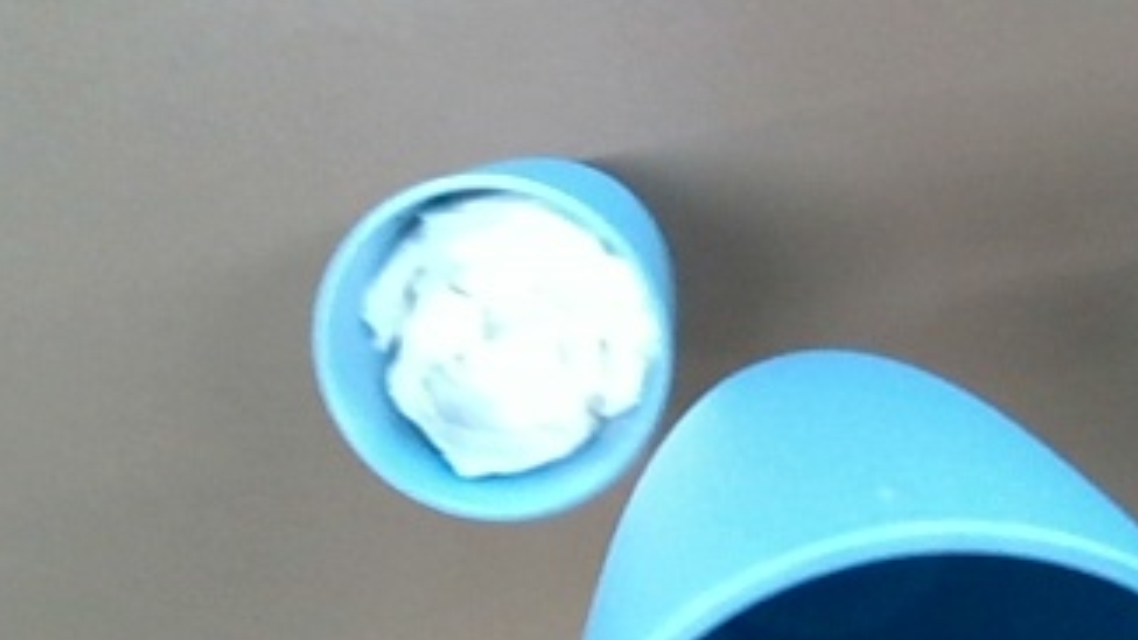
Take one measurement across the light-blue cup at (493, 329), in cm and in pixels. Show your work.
Actual size: about 8.4 cm
Endpoints: (493, 166), (493, 519)
Size in the image = 519 - 166 = 353 px
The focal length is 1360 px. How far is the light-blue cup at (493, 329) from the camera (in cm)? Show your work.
Distance from the camera = focal length * actual size / size in the image = 1360 * 8.4 / 353 = 32.4 cm
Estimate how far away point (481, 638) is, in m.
0.427
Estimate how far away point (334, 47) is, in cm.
39.3
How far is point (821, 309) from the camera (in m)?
0.397
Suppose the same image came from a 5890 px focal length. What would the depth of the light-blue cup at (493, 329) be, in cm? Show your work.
Distance from the camera = focal length * actual size / size in the image = 5890 * 8.4 / 353 = 140.2 cm
